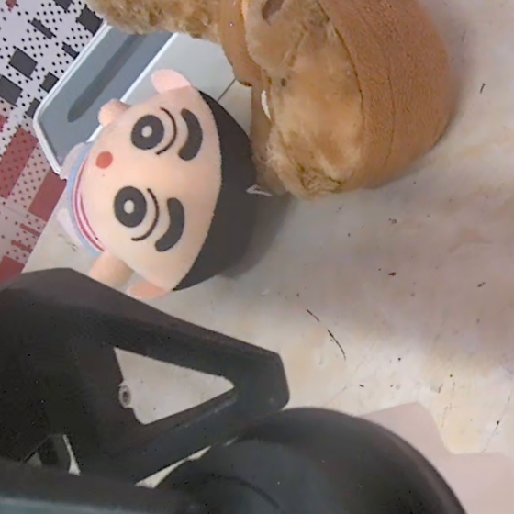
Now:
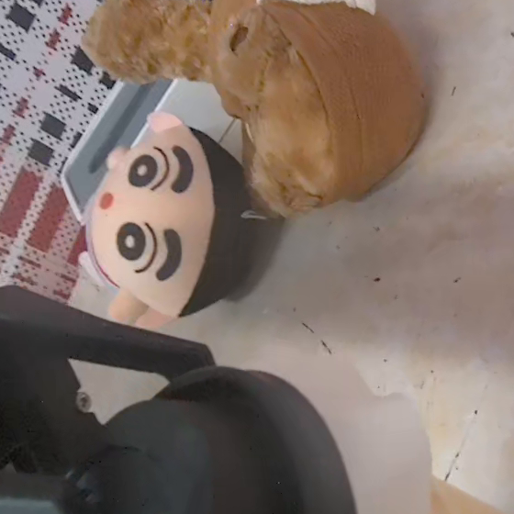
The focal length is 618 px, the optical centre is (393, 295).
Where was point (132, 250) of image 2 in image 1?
[130, 216]
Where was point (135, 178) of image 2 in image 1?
[138, 139]
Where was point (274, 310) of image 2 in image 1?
[275, 293]
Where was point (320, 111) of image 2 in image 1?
[356, 95]
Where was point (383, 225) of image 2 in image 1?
[400, 217]
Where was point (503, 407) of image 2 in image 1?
out of view
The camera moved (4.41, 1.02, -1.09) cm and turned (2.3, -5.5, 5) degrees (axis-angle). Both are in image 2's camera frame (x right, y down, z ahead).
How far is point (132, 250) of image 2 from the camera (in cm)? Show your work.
Match in image 1: (130, 216)
Lens distortion: small
Corrected for the turn = (130, 216) rotated by (-2.3, 5.5, -5) degrees = (194, 263)
Parallax in x = 194 - 132 = 62 px
Pixels from centre = 194 - 393 = -199 px
Depth = (focal length * move right - pixels from centre * move ahead) / parallax = (618 * 4.41 - (-199) * (-1.09)) / 62 = (2725.38 - 216.91) / 62 = 2508.47 / 62 = 40.5 cm
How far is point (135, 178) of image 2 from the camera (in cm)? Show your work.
Match in image 1: (138, 139)
Lens distortion: small, but non-square pixels can throw off triangulation
Estimated depth ~ 40.2 cm
